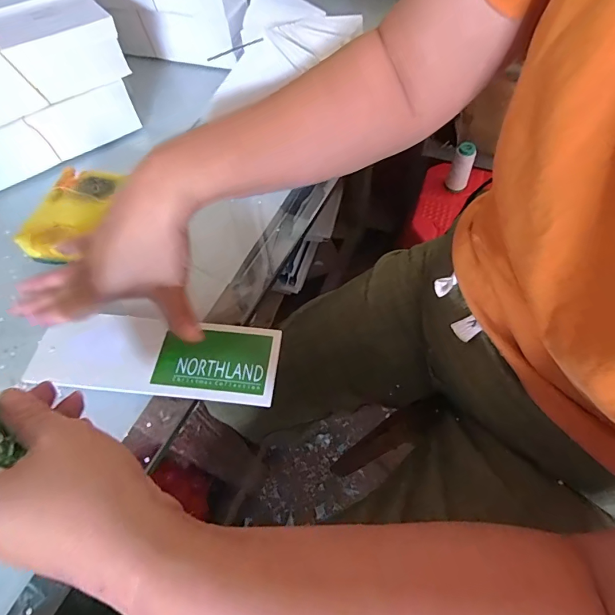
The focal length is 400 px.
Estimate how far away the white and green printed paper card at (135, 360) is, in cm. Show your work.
Endpoints: (37, 344), (277, 367)
Actual span ≈ 20.0 cm
Span in the image = √((277 − 37)² + (367 − 344)²) = 241 px
Distance from the camera = focal length × actual span ÷ span in the image = 400 × 20.0 ÷ 241 = 33.2 cm
